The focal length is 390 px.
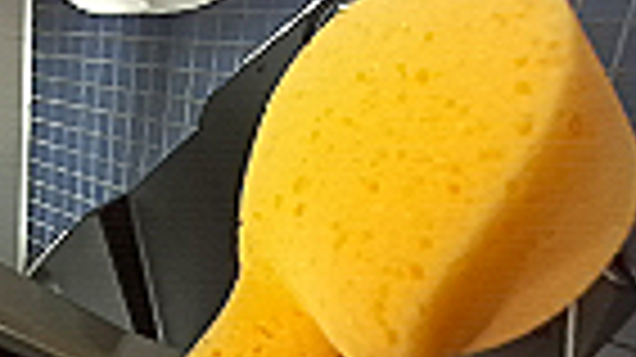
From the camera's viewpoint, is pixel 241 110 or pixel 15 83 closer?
pixel 241 110

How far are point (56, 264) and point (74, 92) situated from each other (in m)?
0.541

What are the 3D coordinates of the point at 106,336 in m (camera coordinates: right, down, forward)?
(-0.137, 0.102, 0.245)

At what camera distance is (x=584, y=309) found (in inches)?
9.61

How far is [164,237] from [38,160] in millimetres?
751

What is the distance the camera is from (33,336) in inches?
8.64

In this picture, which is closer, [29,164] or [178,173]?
[178,173]

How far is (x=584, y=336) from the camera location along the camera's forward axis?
0.831 feet

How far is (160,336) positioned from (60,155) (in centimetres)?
70.3

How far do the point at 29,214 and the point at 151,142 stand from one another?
515mm

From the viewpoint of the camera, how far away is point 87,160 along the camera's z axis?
877 mm

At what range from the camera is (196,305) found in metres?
0.410

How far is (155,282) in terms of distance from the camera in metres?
0.451

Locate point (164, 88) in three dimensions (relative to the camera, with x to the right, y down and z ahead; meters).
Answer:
(-0.294, -0.173, 0.751)

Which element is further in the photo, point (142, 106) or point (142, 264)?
point (142, 106)

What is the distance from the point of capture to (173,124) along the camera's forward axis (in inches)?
29.39

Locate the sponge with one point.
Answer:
[435,169]

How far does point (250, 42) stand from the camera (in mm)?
643
